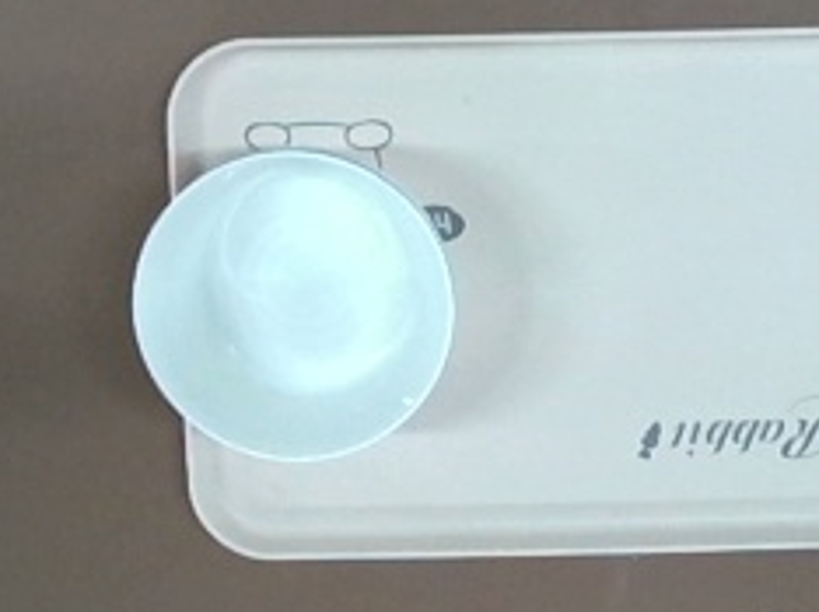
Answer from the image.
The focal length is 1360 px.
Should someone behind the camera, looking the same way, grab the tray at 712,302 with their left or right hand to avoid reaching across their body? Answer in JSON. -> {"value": "right"}
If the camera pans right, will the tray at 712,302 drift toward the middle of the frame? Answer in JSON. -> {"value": "yes"}
